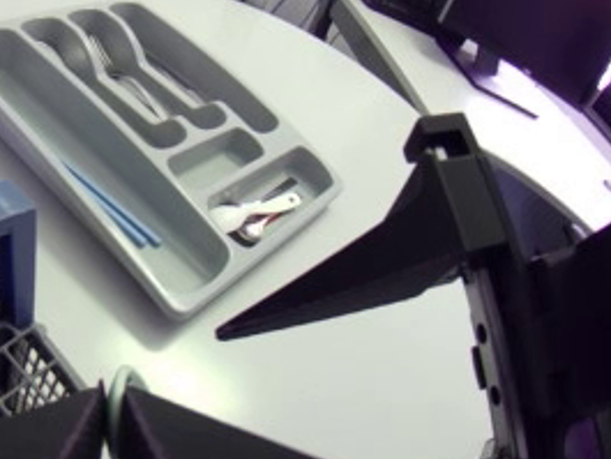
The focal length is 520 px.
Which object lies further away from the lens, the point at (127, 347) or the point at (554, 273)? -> point at (127, 347)
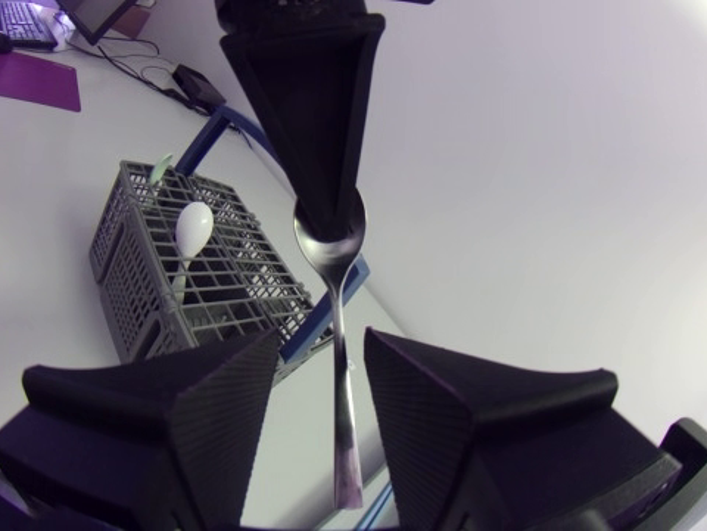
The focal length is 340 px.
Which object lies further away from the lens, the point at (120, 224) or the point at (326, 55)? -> point at (120, 224)
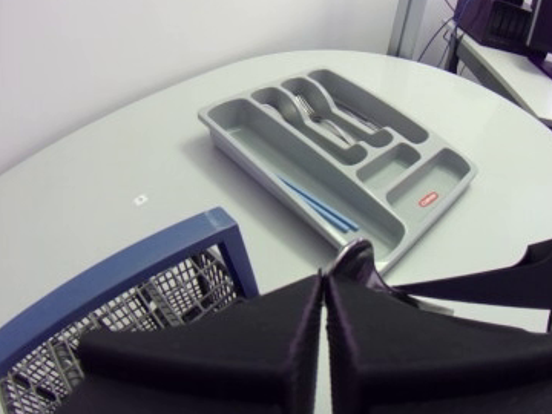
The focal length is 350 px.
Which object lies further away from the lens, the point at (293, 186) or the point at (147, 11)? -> point at (147, 11)
